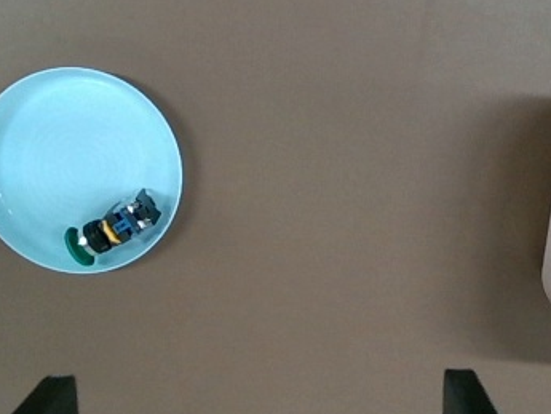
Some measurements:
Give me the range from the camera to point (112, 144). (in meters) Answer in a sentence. Point (112, 144) is at a depth of 0.557m.
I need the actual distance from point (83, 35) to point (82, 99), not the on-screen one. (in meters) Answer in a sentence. The estimated distance from point (82, 99) to point (83, 35) is 0.056m.
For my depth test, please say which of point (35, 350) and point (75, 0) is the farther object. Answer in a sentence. Depth comparison of point (35, 350) and point (75, 0): the farther is point (35, 350).
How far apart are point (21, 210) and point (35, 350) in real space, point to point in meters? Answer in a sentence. The 3D distance between point (21, 210) and point (35, 350) comes to 0.140m.
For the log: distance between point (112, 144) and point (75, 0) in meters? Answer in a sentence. Point (112, 144) and point (75, 0) sit about 0.128m from each other.
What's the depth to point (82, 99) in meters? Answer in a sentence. The estimated depth of point (82, 99) from the camera is 0.547m.
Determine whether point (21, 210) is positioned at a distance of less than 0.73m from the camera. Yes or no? Yes.
